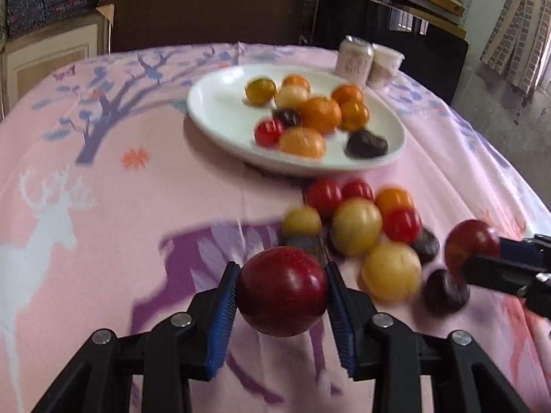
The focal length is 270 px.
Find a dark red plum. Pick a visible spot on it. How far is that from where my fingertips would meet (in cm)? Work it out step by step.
Where the fingertips would meet: at (280, 273), depth: about 13.1 cm
Dark red plum: at (282, 295), depth: about 9.4 cm
Ahead = object depth - fingertip depth = 9.4 - 13.1 = -3.7 cm
Right of the fingertips: about 0.1 cm
Down from the fingertips: about -0.1 cm
Distance = sqrt(ahead^2 + right^2 + down^2) = sqrt((-3.7)^2 + 0.1^2 + (-0.1)^2) = 3.7 cm
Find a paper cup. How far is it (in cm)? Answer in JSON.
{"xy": [385, 61], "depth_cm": 43.5}
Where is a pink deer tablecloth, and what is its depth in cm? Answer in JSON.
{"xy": [65, 265], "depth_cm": 14.5}
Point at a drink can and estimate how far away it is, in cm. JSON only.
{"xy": [354, 55], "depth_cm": 41.5}
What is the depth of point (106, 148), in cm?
23.8
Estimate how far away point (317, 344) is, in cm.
14.7
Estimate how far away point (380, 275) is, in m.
0.162
